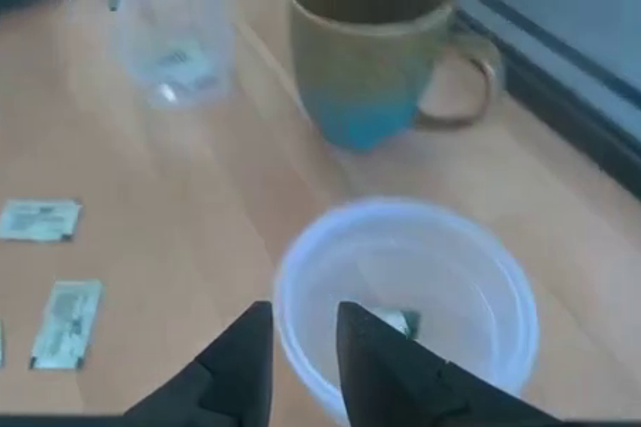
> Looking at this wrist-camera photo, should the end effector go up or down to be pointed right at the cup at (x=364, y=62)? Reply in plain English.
Seen from the hand camera, aiming at the cup at (x=364, y=62) calls for a shift up.
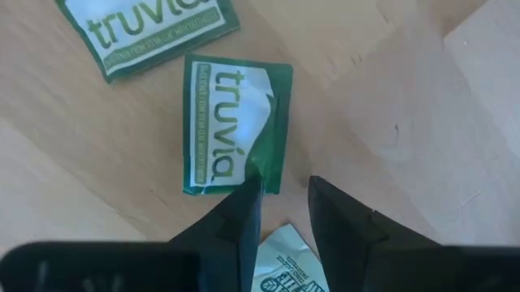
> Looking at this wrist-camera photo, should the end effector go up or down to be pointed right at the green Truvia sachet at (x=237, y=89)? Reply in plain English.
Seen from the hand camera, aiming at the green Truvia sachet at (x=237, y=89) calls for a shift up.
